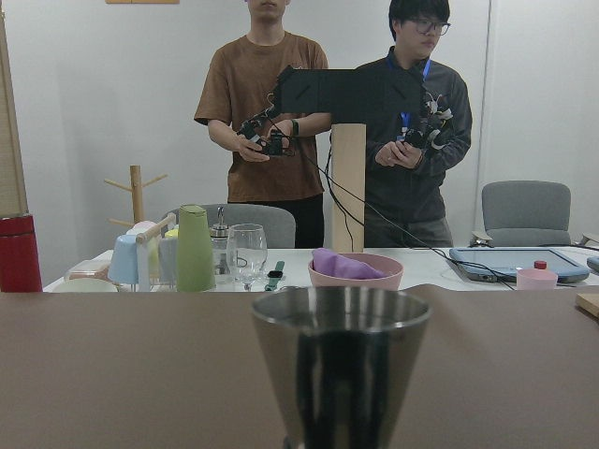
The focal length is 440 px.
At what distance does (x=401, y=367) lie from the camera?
227 mm

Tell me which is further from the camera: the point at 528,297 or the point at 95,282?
the point at 95,282

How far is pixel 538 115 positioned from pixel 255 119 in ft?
6.488

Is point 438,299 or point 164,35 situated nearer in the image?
point 438,299

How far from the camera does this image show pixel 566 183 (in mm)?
2661

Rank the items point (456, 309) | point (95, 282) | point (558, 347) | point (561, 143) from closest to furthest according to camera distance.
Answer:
point (558, 347) → point (456, 309) → point (95, 282) → point (561, 143)

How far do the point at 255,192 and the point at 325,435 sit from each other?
146.9 centimetres

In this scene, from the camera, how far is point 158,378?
0.467 metres

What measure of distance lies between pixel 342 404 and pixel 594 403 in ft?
1.135

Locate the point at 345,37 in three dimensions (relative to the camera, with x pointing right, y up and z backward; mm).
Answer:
(257, 1070, -2459)

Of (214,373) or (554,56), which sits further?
(554,56)

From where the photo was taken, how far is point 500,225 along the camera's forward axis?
7.450ft

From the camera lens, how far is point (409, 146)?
1434 millimetres

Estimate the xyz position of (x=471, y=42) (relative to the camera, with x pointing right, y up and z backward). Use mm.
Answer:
(972, 1051, -2473)

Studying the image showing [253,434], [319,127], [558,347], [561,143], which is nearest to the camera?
[253,434]

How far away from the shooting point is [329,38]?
8.054 ft

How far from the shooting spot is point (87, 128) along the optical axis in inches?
97.61

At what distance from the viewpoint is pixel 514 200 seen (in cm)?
224.3

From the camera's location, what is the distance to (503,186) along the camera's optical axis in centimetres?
223.6

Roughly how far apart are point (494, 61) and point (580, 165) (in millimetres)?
838

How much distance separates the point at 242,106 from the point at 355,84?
0.572 m

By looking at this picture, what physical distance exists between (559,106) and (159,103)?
2332 mm

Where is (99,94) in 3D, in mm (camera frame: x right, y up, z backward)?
(-1128, 745, -2447)
